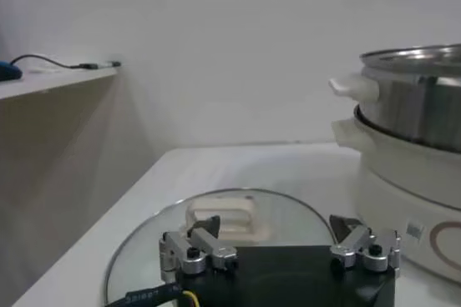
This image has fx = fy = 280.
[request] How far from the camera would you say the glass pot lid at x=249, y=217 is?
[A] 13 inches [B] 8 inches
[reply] [A]
